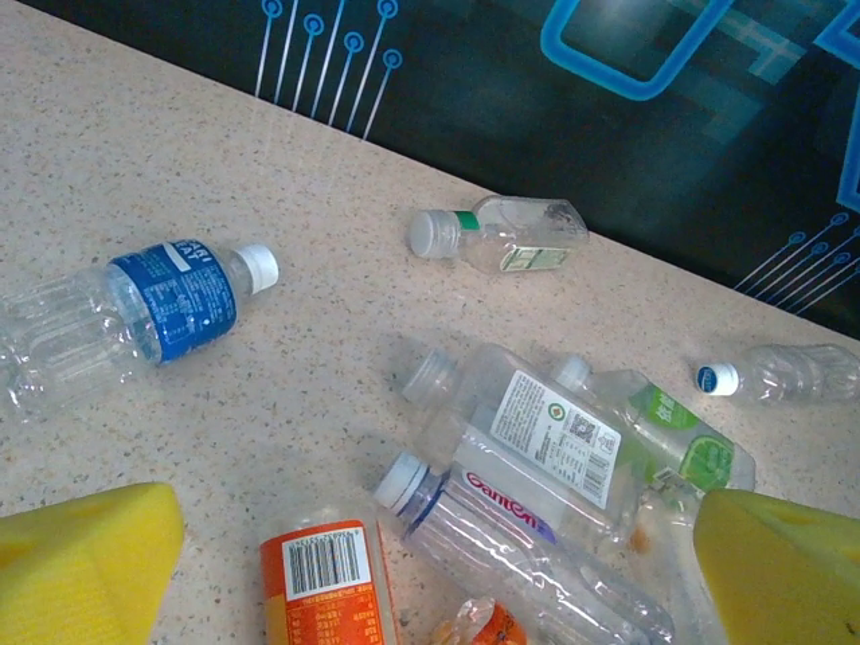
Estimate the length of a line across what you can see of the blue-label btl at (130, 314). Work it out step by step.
True size ~ 5.9 cm
Edge pixels: (112, 259), (147, 367)
Apparent size = sqrt((147 - 112)**2 + (367 - 259)**2) = 114 px
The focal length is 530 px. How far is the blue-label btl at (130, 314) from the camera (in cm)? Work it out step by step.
Distance from the camera = focal length * true size / apparent size = 530 * 5.9 / 114 = 27.4 cm
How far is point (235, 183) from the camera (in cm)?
42.5
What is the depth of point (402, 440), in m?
0.35
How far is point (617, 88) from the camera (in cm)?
48.4
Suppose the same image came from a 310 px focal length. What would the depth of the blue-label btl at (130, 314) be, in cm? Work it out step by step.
Distance from the camera = focal length * true size / apparent size = 310 * 5.9 / 114 = 16.0 cm
